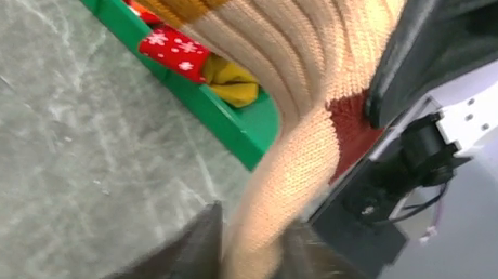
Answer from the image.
From the fingertips, the distance to the green tray located at (246, 130) comes to 14.3 inches.
